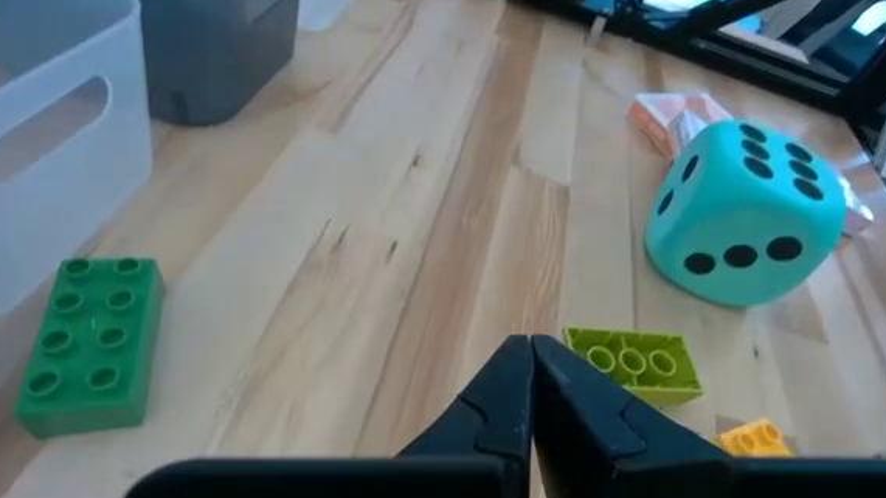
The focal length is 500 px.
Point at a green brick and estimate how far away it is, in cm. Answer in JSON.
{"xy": [87, 343], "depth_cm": 17.5}
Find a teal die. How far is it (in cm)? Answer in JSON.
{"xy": [745, 213], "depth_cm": 25.7}
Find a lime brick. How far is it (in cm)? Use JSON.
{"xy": [633, 365], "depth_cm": 23.7}
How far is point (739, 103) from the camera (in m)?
0.52
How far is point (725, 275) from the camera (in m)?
0.29
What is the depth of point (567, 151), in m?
0.37
